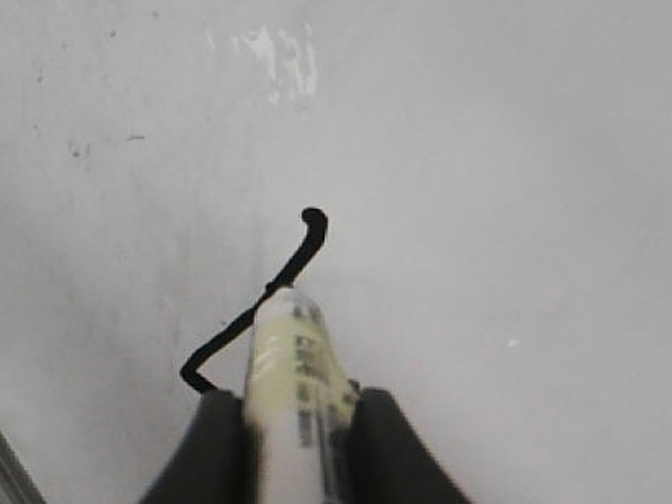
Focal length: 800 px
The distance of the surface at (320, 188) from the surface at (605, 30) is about 7.5 cm.
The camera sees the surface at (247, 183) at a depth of 21.2 cm.
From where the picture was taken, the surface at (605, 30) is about 17.5 cm away.
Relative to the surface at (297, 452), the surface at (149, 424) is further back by 13.2 cm.
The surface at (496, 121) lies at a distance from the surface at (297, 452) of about 11.4 cm.
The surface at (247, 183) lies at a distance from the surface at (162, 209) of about 2.8 cm.
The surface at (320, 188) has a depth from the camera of 20.3 cm.
